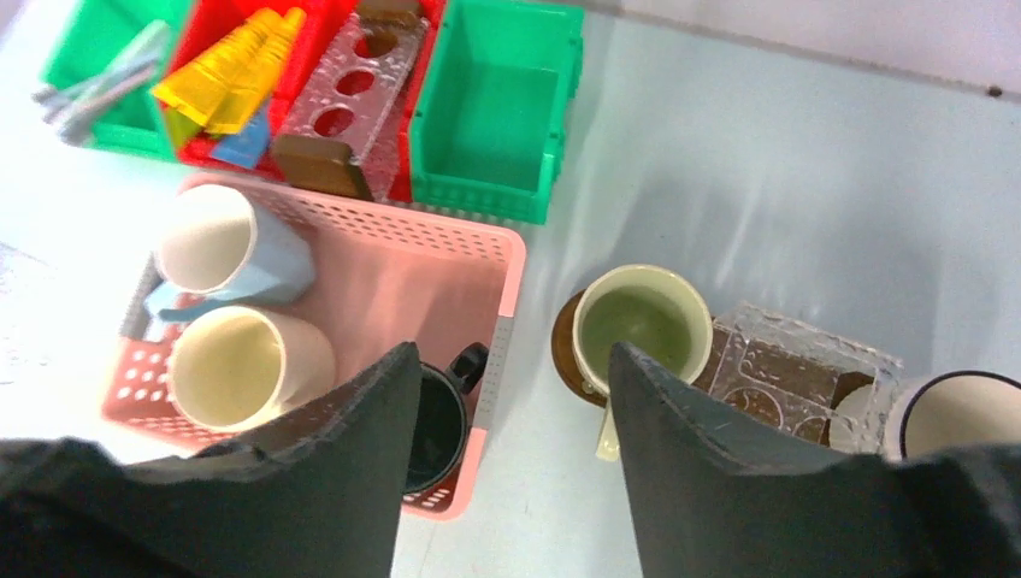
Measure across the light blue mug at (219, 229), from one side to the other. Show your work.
Real size ≈ 9.1 cm
Opposite edges: (211, 184), (233, 304)
Apparent size = sqrt((233 - 211)^2 + (304 - 184)^2) = 122 px
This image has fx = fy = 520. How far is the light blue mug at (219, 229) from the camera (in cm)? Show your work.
Distance from the camera = focal length * real size / apparent size = 520 * 9.1 / 122 = 38.8 cm
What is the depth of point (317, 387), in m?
0.42
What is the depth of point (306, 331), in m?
0.43
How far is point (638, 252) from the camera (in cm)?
45.8
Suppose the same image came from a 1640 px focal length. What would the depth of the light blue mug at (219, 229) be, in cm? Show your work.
Distance from the camera = focal length * real size / apparent size = 1640 * 9.1 / 122 = 122.3 cm
